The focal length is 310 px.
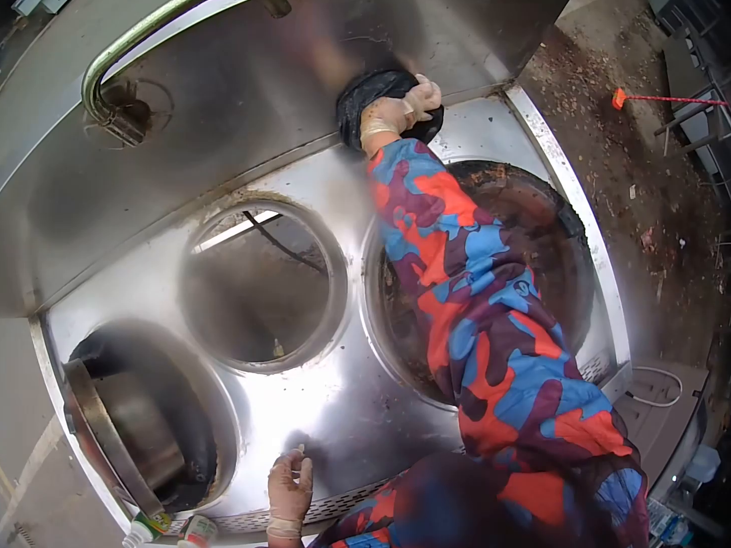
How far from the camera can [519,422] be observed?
168 mm

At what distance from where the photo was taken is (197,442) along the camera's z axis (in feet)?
1.319

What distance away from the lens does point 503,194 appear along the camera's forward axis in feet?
1.555

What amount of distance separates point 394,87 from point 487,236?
0.776 feet

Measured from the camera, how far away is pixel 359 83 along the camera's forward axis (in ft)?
1.172

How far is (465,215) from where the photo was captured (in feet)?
1.001

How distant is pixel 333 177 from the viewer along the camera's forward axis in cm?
52.5

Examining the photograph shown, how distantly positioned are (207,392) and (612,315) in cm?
80.0

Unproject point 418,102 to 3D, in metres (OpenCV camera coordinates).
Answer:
(0.082, -0.242, 0.387)

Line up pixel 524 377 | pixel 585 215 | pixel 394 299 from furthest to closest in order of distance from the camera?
pixel 585 215
pixel 394 299
pixel 524 377

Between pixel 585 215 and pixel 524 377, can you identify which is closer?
pixel 524 377

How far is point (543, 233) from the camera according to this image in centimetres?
49.6

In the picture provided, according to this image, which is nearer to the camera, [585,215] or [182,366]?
[182,366]

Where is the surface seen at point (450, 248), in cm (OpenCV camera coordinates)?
(8.3, -2.5, 29.2)

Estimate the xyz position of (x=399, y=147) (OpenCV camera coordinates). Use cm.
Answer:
(4.4, -15.3, 35.1)

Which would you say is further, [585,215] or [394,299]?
[585,215]

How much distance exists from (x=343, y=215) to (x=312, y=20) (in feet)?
1.172

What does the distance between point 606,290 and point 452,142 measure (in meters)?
0.435

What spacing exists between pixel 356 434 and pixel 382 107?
52.3cm

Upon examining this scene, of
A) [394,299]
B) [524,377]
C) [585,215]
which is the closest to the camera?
[524,377]

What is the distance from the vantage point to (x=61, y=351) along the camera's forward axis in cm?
47.5

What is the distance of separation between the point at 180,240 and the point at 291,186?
23.0 centimetres

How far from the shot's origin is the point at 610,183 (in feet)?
4.421
